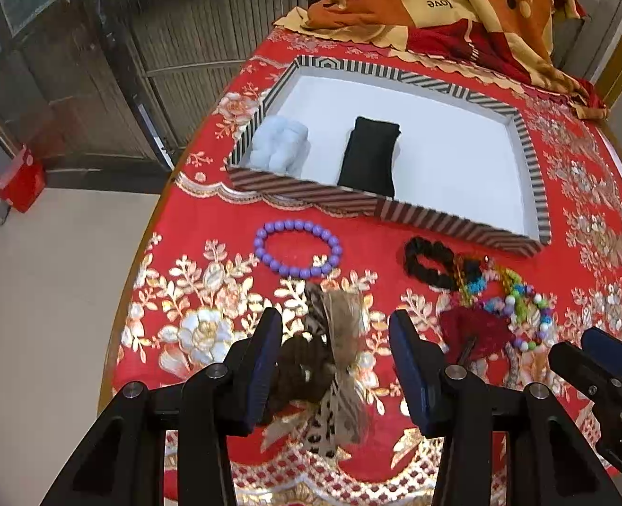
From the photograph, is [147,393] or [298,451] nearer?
[147,393]

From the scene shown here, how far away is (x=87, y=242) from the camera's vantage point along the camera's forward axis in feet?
3.98

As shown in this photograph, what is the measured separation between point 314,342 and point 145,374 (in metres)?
0.16

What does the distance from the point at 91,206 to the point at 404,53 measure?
1677 millimetres

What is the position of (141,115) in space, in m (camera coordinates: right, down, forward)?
(-0.744, -0.581, 1.005)

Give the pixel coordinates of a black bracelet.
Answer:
(428,263)

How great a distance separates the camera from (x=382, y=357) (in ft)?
0.72

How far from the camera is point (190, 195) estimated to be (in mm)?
282

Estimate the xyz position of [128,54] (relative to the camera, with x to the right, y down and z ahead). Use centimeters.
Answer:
(-71.1, -73.5, 74.6)

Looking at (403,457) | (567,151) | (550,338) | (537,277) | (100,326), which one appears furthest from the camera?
(100,326)

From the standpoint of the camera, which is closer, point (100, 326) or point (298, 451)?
point (298, 451)

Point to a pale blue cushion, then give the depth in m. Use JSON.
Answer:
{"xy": [280, 147], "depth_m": 0.262}

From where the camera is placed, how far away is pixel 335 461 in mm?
185

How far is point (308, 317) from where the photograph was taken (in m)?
0.23

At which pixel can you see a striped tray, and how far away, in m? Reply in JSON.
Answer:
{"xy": [534, 175], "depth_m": 0.259}

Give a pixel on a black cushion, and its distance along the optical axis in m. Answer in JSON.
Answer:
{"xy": [370, 157], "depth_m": 0.265}

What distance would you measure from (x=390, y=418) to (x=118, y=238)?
57.24 inches

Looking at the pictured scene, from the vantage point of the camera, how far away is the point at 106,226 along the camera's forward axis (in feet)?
4.09

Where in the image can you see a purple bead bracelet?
[296, 247]

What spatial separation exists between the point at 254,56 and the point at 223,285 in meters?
0.37

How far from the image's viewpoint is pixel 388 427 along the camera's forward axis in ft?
0.64

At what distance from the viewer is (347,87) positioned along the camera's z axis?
0.36 meters

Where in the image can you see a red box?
(19, 180)
